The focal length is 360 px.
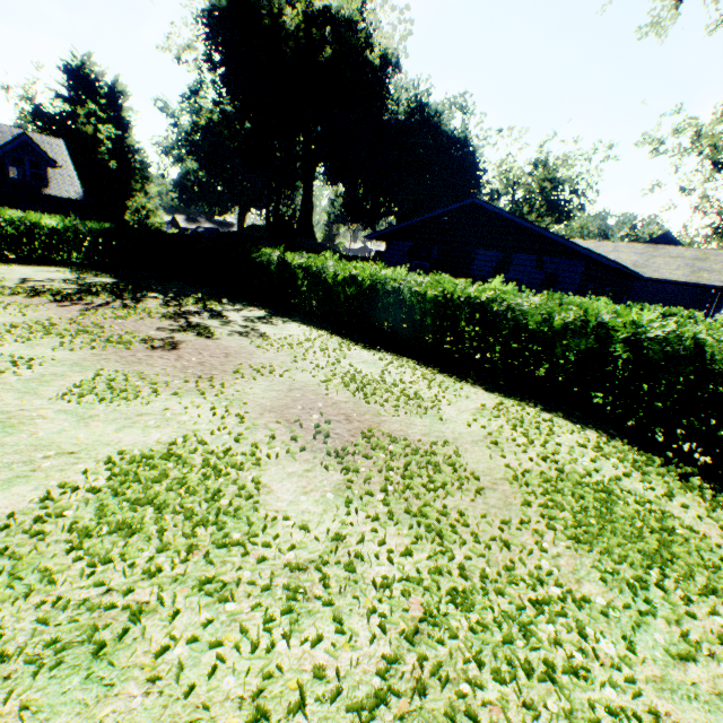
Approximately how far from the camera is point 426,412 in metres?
6.78

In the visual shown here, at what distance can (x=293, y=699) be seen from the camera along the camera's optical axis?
7.61ft

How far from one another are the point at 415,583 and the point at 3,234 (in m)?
23.9

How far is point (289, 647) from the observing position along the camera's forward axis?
8.46 feet

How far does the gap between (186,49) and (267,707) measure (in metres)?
55.0

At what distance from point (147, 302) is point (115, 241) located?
10834 mm

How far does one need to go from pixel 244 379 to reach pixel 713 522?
26.4 ft

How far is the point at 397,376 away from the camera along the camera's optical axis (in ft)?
28.6

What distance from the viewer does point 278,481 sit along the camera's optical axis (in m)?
4.34

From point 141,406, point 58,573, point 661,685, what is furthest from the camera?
point 141,406

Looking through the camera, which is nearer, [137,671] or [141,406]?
[137,671]

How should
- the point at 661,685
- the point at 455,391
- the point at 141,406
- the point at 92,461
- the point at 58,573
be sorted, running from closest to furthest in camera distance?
1. the point at 661,685
2. the point at 58,573
3. the point at 92,461
4. the point at 141,406
5. the point at 455,391

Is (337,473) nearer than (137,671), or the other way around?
(137,671)

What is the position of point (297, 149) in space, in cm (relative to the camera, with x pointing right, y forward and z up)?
(-971, 5500, 3223)

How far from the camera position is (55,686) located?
2311mm

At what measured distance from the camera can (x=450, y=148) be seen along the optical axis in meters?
48.7

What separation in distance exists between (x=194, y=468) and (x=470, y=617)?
3.39 metres

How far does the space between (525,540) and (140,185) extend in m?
73.2

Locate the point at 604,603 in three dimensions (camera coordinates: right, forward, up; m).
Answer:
(2.23, 3.31, -2.22)

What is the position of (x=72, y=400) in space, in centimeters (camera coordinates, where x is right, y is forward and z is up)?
(-467, 584, -63)

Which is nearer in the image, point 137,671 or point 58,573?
point 137,671

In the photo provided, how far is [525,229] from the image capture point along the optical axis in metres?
15.8

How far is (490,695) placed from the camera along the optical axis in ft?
8.04
